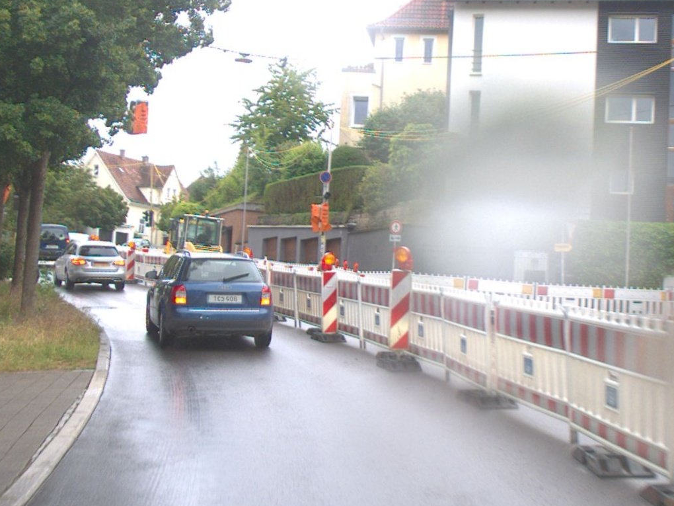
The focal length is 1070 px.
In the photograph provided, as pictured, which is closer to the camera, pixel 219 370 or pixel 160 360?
pixel 219 370

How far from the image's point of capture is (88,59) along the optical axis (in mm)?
16856

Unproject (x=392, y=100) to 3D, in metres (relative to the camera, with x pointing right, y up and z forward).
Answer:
(2.97, 7.71, 56.80)

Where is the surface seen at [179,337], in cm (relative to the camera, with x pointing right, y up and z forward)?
(-236, -122, 1623)

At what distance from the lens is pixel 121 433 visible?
8909mm

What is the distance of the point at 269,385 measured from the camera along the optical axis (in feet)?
40.2

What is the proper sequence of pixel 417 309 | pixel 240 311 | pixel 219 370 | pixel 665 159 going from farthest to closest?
1. pixel 665 159
2. pixel 240 311
3. pixel 417 309
4. pixel 219 370

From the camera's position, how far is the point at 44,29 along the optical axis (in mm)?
15471

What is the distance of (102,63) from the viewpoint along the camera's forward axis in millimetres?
16293

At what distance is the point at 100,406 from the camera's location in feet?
34.4

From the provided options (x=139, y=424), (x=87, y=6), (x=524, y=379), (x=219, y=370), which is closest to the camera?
(x=139, y=424)

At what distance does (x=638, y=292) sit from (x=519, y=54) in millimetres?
10664

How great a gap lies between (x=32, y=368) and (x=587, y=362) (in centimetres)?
753

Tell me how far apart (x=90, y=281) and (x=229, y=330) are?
18.3m

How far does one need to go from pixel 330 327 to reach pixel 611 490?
11546mm

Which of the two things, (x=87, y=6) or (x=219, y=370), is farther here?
(x=87, y=6)

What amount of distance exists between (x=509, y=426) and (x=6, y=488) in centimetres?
456

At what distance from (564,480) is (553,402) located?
2078mm

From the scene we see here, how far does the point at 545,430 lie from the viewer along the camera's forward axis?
9.42 meters

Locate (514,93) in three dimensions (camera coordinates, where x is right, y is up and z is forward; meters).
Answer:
(6.51, 5.59, 38.92)

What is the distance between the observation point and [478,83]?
3925cm

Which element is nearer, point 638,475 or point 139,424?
point 638,475

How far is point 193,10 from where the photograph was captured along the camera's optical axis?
18232 millimetres
